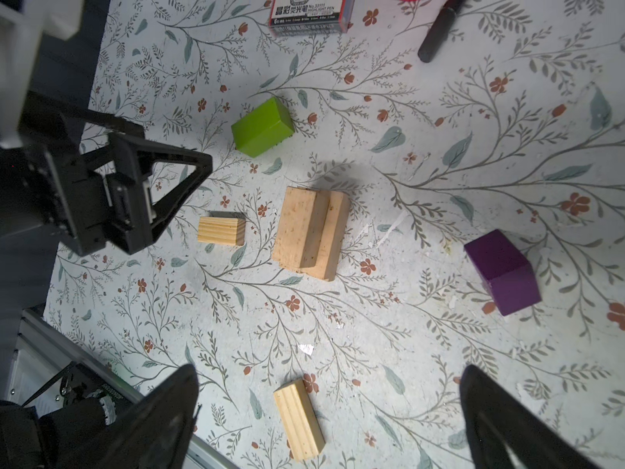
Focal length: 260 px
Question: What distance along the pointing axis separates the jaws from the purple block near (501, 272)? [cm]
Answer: Still 8.8 cm.

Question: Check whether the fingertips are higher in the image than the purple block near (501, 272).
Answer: No.

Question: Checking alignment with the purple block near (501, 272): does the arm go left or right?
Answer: Pretty sure it's right.

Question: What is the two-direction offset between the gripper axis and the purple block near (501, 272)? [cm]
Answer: Go 12.2 cm to the right and 2.0 cm down.

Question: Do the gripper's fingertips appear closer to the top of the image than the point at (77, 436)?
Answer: Yes.

